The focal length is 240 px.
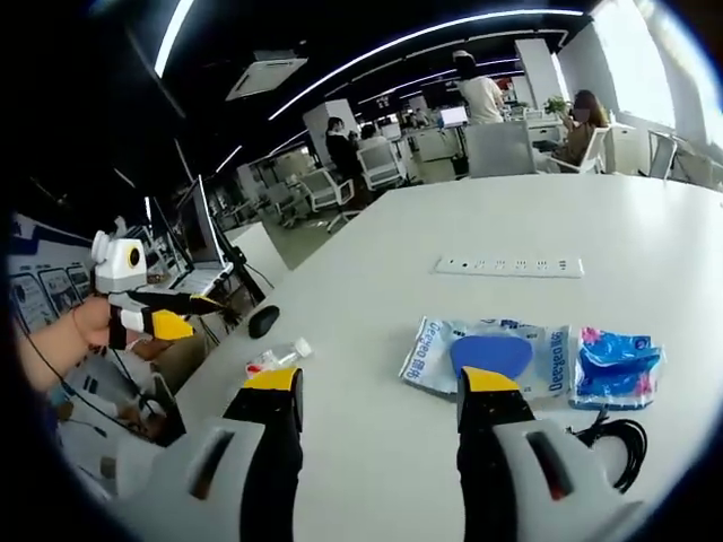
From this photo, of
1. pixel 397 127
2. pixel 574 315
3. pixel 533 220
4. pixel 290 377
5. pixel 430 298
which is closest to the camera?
pixel 290 377

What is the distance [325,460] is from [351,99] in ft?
21.84

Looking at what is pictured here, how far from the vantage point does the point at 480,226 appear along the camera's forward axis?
1.789ft

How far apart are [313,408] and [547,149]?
105.48 inches

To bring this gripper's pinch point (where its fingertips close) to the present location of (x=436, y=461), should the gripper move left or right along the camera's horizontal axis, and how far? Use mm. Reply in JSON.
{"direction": "right", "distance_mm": 54}

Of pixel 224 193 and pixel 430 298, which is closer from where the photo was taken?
pixel 430 298

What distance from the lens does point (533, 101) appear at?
3.52 metres

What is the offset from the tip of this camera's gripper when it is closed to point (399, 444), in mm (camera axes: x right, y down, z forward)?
(16, 152, 85)

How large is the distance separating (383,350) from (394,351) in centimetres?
1.9

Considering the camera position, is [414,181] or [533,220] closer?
[533,220]

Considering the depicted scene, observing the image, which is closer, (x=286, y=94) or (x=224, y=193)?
(x=286, y=94)

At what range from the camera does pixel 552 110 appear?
2008mm

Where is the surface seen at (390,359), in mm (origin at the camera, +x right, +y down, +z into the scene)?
(22, 142, 327)

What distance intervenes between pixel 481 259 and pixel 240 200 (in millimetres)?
5868

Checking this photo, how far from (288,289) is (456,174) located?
388.1cm

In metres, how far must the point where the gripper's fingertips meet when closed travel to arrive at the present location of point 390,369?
0.21

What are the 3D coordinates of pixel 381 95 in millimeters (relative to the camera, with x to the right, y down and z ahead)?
(90, -2478, 2891)

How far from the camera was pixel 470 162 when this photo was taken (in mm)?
1390

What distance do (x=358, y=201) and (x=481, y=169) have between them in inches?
87.73

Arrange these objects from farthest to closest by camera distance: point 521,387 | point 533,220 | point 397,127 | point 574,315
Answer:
point 397,127 > point 533,220 > point 574,315 > point 521,387

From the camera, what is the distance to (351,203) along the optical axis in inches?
134.58

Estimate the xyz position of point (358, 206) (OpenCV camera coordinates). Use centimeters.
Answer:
(-24.2, -83.3, 342.5)

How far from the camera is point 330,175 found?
2.92 m

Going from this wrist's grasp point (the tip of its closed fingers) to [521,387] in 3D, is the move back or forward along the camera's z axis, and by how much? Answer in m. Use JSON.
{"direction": "forward", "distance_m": 0.070}

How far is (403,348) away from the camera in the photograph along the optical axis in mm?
337

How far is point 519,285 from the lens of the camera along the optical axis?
346 millimetres

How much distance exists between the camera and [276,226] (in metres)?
4.92
